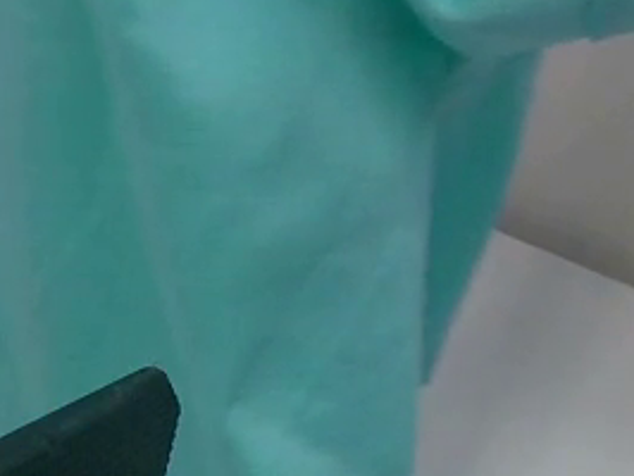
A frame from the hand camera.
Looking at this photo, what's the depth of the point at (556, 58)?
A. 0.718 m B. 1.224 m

A.

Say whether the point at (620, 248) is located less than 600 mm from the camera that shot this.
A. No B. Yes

A.

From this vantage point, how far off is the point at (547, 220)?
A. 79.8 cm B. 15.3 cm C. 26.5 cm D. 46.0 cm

A.

